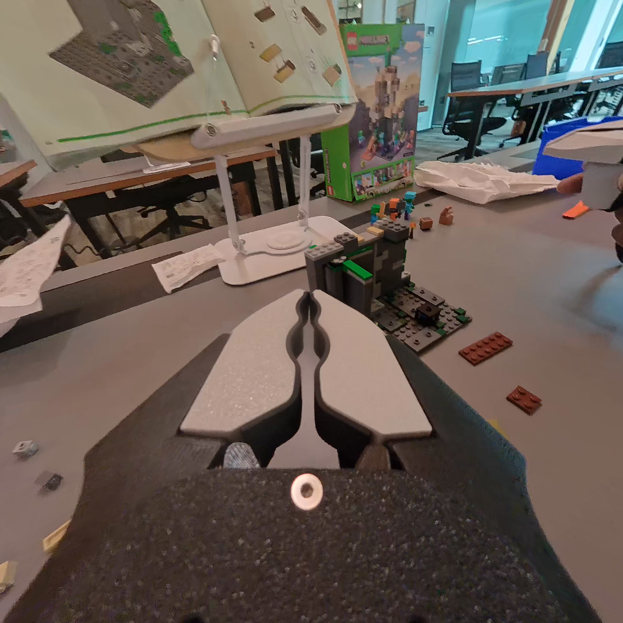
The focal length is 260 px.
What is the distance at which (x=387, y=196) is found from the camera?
1.904ft

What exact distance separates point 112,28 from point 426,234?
0.420 meters

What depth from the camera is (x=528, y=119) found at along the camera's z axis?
3091mm

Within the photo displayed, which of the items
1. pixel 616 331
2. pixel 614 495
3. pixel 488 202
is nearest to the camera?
pixel 614 495

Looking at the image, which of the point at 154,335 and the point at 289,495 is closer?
the point at 289,495

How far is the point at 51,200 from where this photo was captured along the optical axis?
1166mm

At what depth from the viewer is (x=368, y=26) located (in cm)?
42.2

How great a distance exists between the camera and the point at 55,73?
0.673 feet

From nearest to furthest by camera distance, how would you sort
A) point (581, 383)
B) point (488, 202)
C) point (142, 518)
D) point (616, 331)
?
1. point (142, 518)
2. point (581, 383)
3. point (616, 331)
4. point (488, 202)

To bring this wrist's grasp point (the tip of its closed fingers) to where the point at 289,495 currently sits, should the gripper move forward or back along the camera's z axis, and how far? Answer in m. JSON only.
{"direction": "back", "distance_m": 0.095}

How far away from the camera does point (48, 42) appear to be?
20.1 cm

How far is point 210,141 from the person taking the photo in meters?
0.266

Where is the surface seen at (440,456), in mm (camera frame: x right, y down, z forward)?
(29, 33, 59)

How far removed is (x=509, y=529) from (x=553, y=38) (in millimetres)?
6042

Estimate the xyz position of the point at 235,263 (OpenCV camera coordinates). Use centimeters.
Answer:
(-11.6, -7.3, 39.8)

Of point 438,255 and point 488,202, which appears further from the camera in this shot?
point 488,202

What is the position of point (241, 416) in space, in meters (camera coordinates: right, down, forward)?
(-0.018, 0.027, 0.066)

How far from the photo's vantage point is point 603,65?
4120 millimetres

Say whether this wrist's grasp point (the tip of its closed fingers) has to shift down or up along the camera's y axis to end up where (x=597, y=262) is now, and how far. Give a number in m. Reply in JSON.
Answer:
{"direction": "up", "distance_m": 0.050}

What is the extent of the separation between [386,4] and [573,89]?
324.0 centimetres

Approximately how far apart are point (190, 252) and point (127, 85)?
0.759ft

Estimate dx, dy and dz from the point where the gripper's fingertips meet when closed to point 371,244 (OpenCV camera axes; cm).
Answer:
(5.8, -5.5, 10.6)

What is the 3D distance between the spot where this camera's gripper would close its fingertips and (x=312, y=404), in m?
0.106

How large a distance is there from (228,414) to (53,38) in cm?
32.7

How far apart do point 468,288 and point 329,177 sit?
0.418 meters

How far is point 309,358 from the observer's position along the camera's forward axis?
0.247 m

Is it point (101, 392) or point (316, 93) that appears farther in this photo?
point (316, 93)
